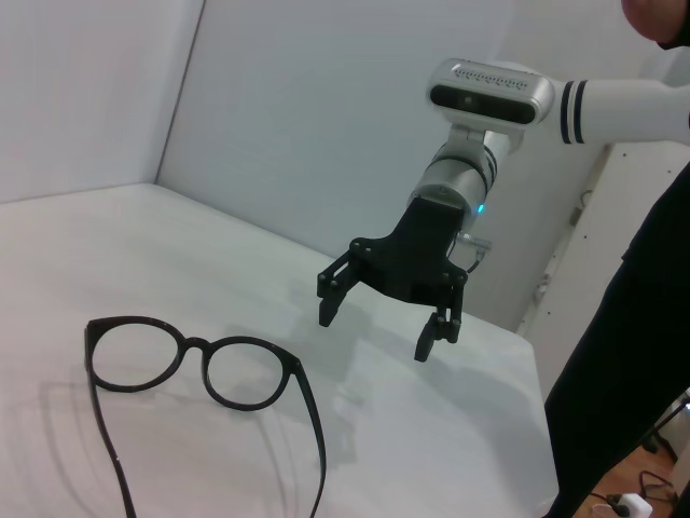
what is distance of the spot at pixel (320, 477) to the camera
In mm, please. about 431 millimetres
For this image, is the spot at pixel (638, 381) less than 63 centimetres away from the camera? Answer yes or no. no
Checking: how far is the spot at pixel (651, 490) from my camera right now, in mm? about 2054 millimetres
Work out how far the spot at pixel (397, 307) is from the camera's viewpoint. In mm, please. about 826 millimetres
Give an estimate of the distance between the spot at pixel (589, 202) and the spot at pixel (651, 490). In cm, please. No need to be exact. about 94 centimetres
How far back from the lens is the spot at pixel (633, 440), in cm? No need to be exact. about 108 centimetres
